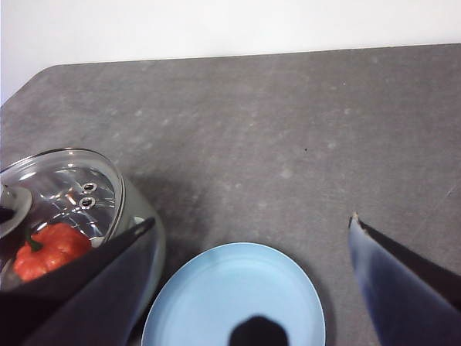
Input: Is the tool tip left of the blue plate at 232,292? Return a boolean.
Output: false
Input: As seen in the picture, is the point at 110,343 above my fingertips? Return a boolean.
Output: false
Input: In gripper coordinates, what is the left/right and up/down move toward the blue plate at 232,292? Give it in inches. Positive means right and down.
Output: [-0.9, 9.0]
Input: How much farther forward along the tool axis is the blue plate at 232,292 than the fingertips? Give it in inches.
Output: 8.6
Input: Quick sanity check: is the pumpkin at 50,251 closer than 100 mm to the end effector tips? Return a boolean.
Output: false
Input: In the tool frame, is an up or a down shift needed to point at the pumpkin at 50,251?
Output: down
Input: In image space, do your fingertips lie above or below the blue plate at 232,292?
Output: above
